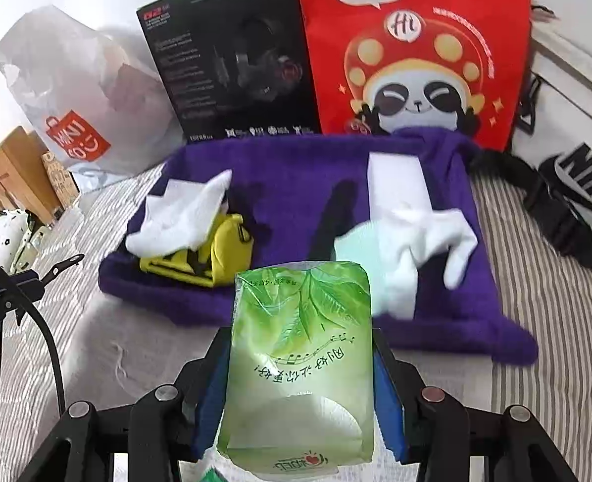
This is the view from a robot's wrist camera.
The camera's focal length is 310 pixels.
By what amount is pixel [275, 82] deeper than the green tissue pack near [299, 357] in metres? Number only. 0.230
What's the straight distance from the green tissue pack near [299, 357] over to pixel [120, 96] in metres? Number only. 0.407
Need to know how much deeper pixel [247, 100] is than pixel [408, 90]. Use metres. Number only. 0.082
Give me the difference in range between pixel [270, 99] and pixel [439, 271], the first being farther. Use metres. Number only. 0.124
Less than 0.5 meters from the camera: is that where pixel [120, 96] is? yes
What distance is pixel [415, 104] from the camera at in metres? Number only. 0.284
Say how far pixel [247, 100] is from pixel [439, 271]. Use metres. Number only. 0.300
